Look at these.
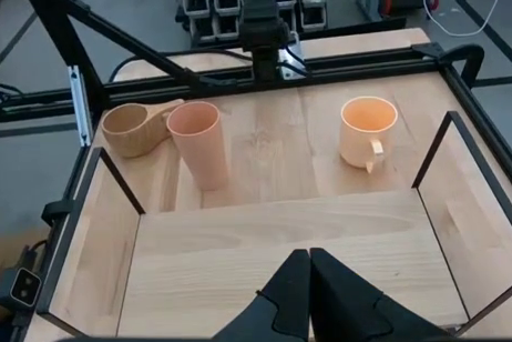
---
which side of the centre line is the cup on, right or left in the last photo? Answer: right
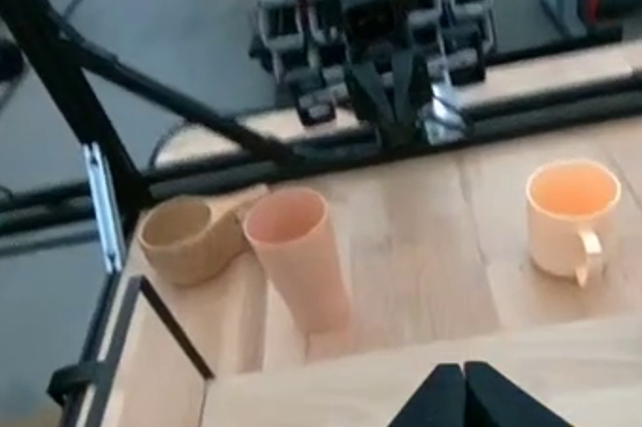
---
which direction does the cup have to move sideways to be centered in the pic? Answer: left
